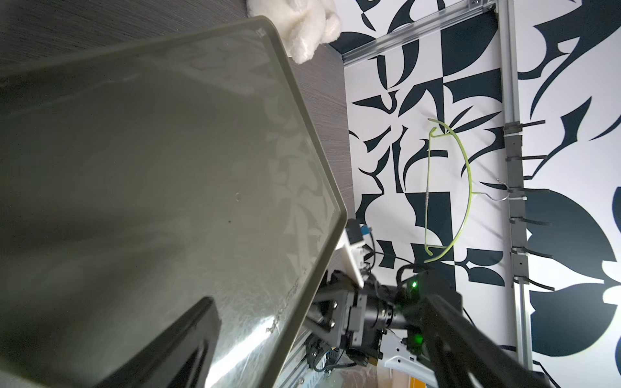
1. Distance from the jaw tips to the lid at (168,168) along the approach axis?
0.039 m
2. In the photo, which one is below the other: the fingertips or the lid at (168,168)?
The fingertips
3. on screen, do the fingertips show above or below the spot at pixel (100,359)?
Above
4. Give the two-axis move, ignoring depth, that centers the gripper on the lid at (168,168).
Left by 0.074 m and up by 0.047 m
